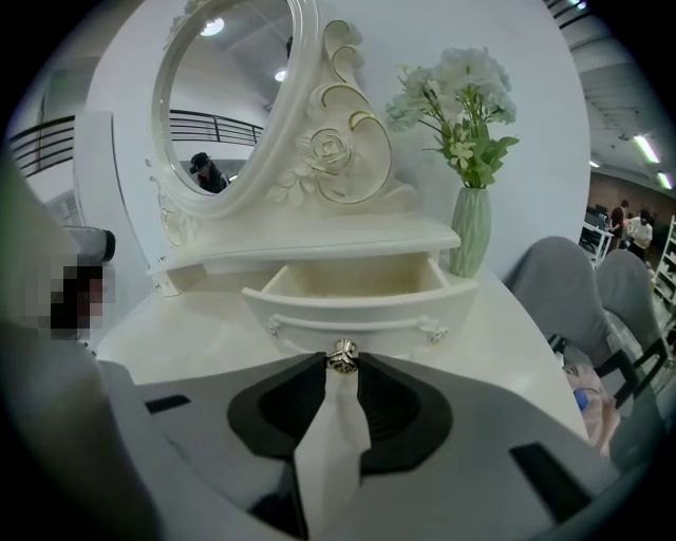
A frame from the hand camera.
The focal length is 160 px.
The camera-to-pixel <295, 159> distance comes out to 21.2 centimeters.
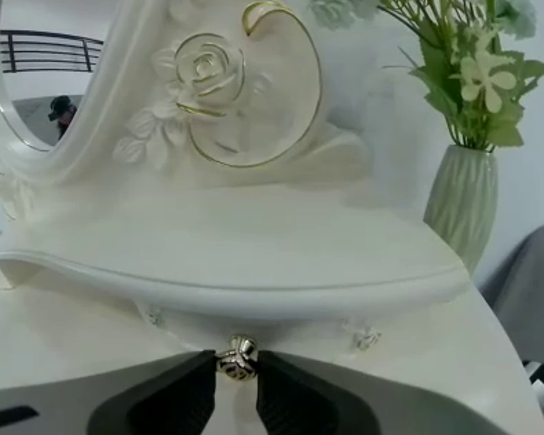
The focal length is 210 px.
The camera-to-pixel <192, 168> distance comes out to 18.7 centimeters.
